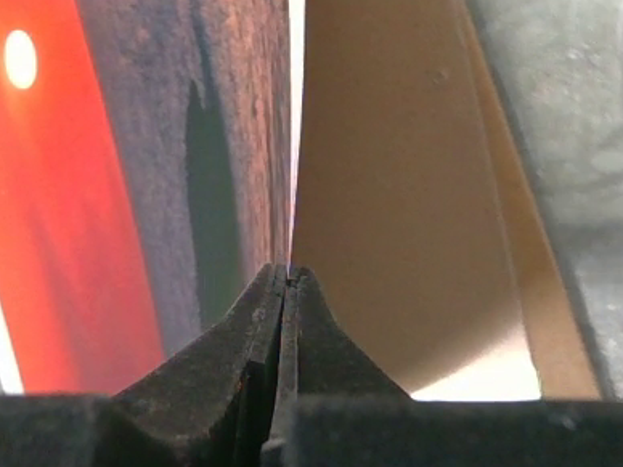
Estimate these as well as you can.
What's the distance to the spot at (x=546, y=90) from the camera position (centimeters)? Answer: 17.8 cm.
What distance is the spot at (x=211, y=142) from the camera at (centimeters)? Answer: 25.2 cm.
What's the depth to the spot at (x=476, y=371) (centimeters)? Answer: 20.0 cm.
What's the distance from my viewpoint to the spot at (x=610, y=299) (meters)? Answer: 0.178 m.
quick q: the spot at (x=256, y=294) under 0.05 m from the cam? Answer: No.
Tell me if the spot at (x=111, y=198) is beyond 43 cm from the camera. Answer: No.
